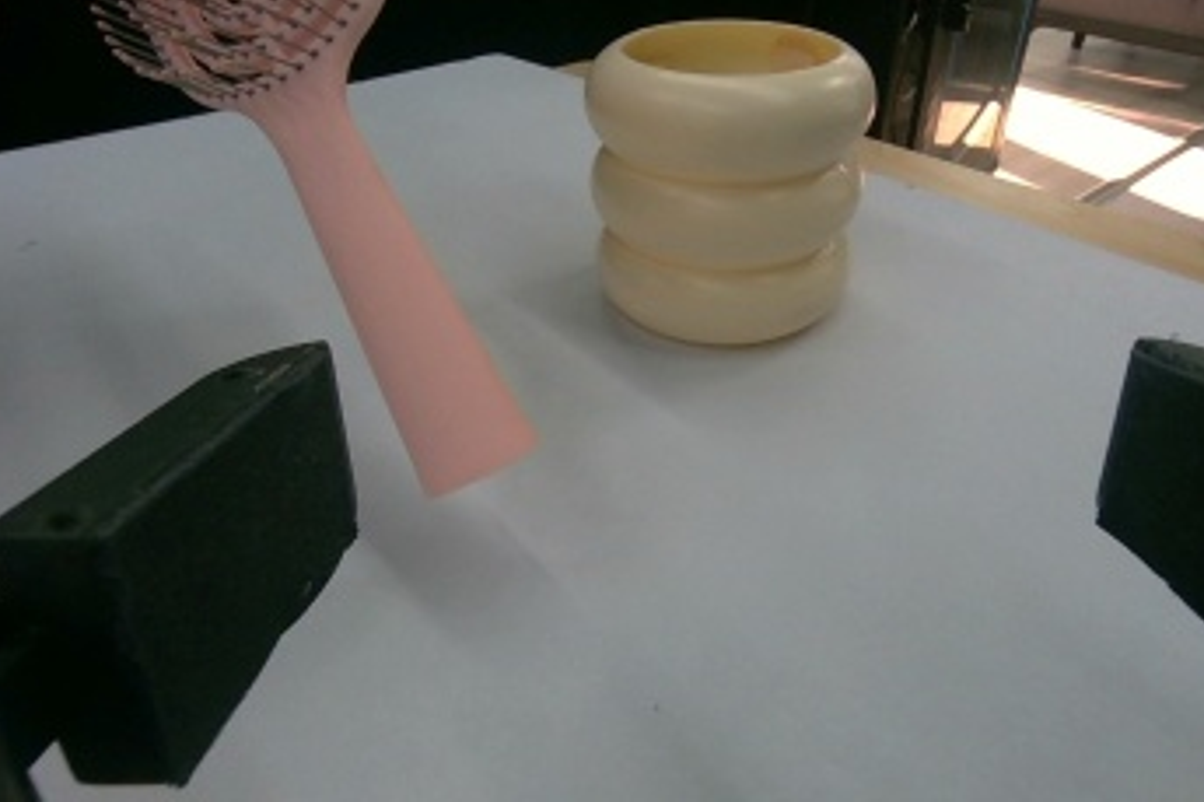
camera-to-pink handle at (456, 415) distance (mm): 180
camera-to-pink brush at (243, 29) distance (mm): 176
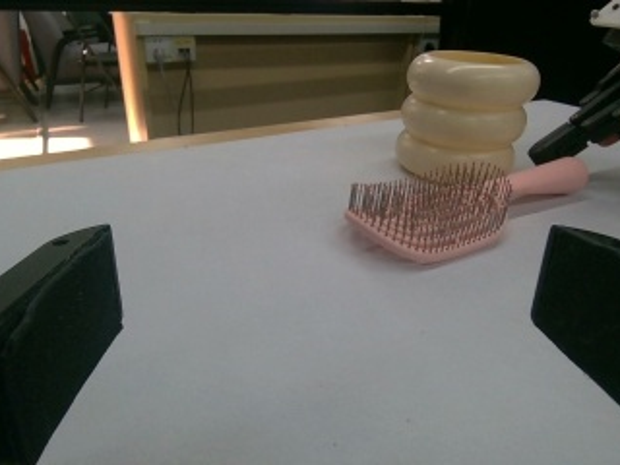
camera-to-hairbrush at (431, 216) distance (mm): 270
camera-to-cream ribbed holder at (473, 88) distance (mm): 317
